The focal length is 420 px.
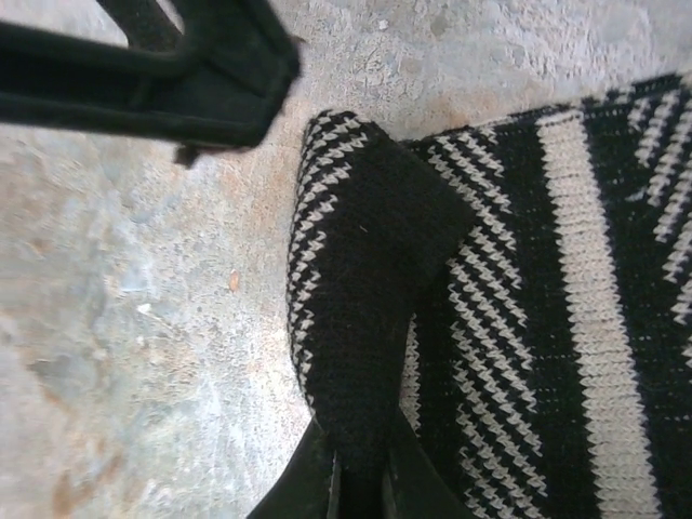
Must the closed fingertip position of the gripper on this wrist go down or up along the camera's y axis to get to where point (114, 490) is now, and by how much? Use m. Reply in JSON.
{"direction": "down", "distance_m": 0.032}

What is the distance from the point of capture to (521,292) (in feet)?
0.285

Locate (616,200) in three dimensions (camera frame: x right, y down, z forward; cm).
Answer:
(5.4, -1.2, 8.5)

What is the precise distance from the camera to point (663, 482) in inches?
3.06

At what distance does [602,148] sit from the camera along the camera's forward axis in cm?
8.7

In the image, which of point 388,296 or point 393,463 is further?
point 388,296

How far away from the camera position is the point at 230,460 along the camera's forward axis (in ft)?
0.366

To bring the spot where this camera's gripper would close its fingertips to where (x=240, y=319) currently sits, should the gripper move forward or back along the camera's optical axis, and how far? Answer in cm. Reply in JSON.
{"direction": "forward", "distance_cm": 2.4}

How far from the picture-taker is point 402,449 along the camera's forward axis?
0.218ft

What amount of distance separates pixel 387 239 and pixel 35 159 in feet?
0.507

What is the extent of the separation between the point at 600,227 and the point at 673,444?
43 millimetres

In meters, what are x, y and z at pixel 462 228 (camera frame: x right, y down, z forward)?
(0.024, -0.007, 0.091)

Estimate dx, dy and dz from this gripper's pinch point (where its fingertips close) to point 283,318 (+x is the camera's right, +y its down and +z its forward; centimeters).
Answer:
(-2.0, -1.9, 1.9)

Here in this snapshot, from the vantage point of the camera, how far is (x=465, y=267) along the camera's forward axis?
0.092 meters

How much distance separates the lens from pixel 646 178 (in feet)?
0.277

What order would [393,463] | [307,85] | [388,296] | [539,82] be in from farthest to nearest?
[307,85], [539,82], [388,296], [393,463]

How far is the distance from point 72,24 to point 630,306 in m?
0.217

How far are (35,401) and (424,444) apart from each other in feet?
0.426

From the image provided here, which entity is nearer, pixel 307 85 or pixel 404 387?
pixel 404 387

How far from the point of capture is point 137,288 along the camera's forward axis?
13.3 centimetres

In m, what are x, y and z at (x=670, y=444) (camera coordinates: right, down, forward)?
(0.060, 0.034, 0.078)

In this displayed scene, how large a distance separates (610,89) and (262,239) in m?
0.095

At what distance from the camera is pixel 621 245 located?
0.271ft

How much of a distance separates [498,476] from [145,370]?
10.1 cm

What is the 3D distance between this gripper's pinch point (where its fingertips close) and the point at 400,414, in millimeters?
18

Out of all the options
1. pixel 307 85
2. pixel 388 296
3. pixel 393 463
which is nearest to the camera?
pixel 393 463
